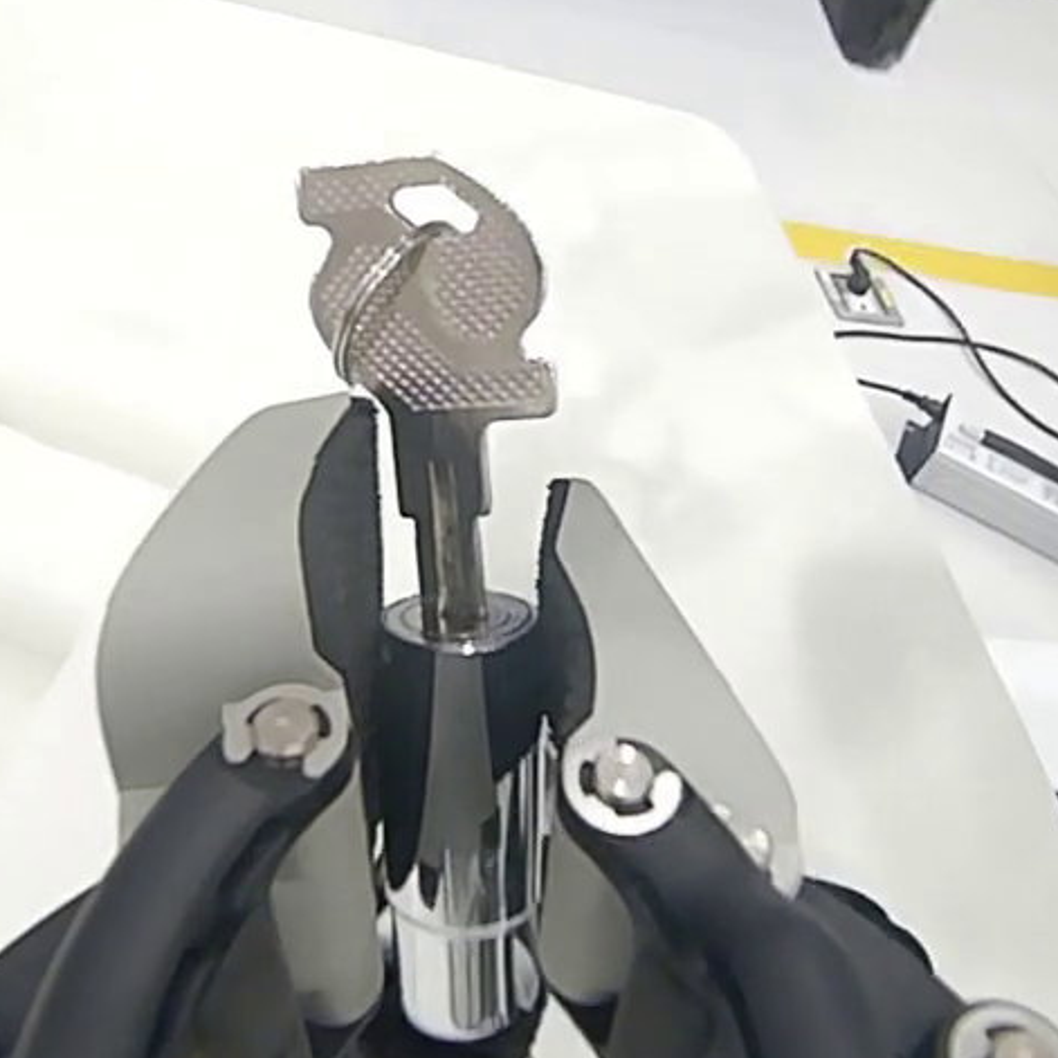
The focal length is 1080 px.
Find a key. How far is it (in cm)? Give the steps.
Position in the image: (427, 290)
Opposite edges: (411, 157), (468, 636)
Size in the image = √((468 − 411)² + (636 − 157)²) = 482 px
True size ≈ 5.1 cm
Depth = focal length × true size ÷ size in the image = 1080 × 5.1 ÷ 482 = 11.4 cm
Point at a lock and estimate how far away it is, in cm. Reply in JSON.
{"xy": [448, 856], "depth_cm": 11.2}
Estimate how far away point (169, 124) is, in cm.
46.6
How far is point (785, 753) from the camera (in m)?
0.33
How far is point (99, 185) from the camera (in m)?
0.42
